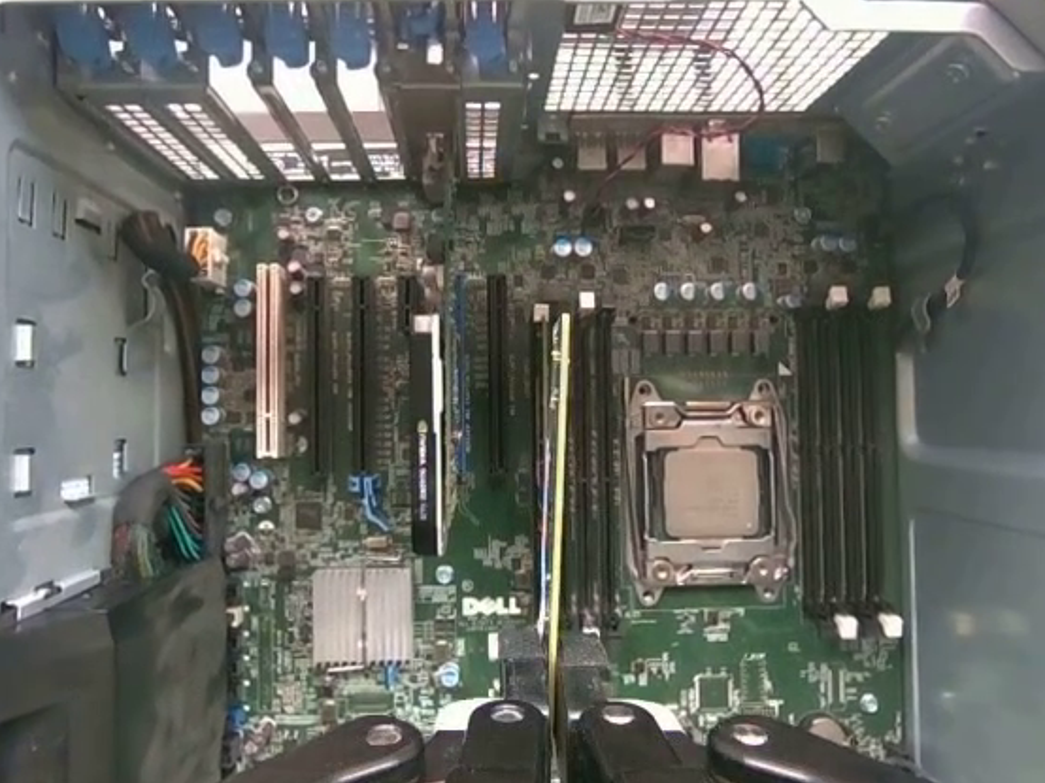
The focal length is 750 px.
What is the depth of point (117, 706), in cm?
22.5
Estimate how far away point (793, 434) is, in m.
0.349
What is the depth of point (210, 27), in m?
0.219
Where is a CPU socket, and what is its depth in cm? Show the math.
Pixel: (712, 517)
Edges: (706, 402), (711, 585)
Apparent size = sqrt((711 - 706)**2 + (585 - 402)**2) = 183 px
Actual size ~ 8.3 cm
Distance from the camera = focal length * actual size / apparent size = 750 * 8.3 / 183 = 34.0 cm
